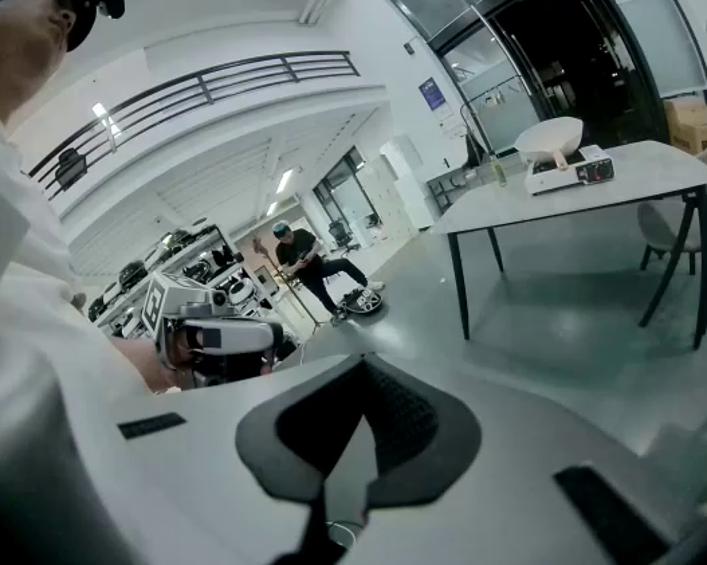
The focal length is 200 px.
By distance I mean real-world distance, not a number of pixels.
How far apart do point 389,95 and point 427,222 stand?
2380 mm

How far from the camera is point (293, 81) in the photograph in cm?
203.1

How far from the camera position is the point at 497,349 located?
973mm

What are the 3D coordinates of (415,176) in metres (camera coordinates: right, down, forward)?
(1.039, -1.771, 3.029)

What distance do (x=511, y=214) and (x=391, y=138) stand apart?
10.627 ft

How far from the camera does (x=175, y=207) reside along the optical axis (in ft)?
8.52

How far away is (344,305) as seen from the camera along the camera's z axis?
227.3 cm

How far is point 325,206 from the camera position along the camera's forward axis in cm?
526.8

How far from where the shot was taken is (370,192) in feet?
13.03

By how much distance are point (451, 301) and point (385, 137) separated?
342.0cm

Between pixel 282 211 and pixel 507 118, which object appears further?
pixel 282 211

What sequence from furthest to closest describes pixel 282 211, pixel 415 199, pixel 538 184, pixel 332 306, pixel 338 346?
pixel 282 211
pixel 415 199
pixel 332 306
pixel 338 346
pixel 538 184

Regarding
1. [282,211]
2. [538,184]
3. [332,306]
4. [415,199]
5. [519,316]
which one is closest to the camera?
[538,184]

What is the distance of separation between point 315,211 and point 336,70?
3423 mm

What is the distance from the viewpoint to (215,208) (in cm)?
356.8

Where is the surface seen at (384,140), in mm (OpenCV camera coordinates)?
(591, -2762, 3352)

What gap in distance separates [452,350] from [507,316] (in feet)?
1.35

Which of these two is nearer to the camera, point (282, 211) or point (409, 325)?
point (409, 325)

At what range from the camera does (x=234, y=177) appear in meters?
3.03

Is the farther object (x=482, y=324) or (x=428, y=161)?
(x=428, y=161)

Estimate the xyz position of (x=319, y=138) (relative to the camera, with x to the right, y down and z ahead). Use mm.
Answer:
(-732, -2975, 3590)

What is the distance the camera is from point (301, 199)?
5.18 meters

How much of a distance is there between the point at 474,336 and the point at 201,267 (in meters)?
2.54
